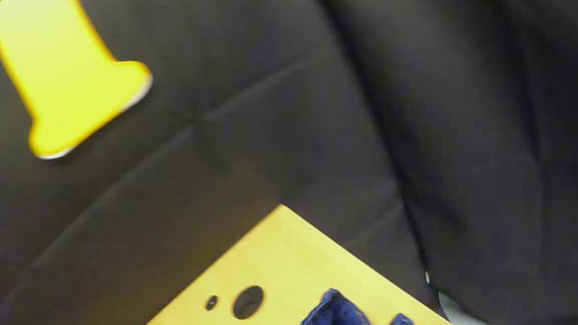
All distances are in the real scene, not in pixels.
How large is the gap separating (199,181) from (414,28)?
1.338 feet

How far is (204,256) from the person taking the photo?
482mm

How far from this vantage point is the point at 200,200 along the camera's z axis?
1.550 feet

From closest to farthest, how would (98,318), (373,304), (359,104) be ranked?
(373,304), (98,318), (359,104)

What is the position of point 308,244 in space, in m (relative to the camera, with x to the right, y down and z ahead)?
(0.026, 0.126, 0.426)

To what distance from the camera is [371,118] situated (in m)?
0.577

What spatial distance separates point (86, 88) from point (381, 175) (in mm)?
533

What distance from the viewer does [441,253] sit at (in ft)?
1.934

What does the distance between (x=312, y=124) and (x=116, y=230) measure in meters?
0.358

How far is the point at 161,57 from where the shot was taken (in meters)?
0.379

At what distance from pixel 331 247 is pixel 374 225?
26.0 cm

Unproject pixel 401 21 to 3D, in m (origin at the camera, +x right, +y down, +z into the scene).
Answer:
(0.156, -0.253, 0.429)

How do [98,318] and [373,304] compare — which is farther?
[98,318]

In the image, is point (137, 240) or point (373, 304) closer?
point (373, 304)

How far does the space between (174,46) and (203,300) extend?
406 mm

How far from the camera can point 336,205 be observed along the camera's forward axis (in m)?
0.585

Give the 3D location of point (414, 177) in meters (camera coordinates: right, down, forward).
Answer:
(0.234, 0.026, 0.574)

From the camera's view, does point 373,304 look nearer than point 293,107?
Yes

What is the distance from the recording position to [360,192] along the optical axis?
60.4cm

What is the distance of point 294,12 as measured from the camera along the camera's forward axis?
44.8cm

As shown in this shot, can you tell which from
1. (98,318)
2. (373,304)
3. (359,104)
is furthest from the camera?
(359,104)

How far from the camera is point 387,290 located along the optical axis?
0.290m

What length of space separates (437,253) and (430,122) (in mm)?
323
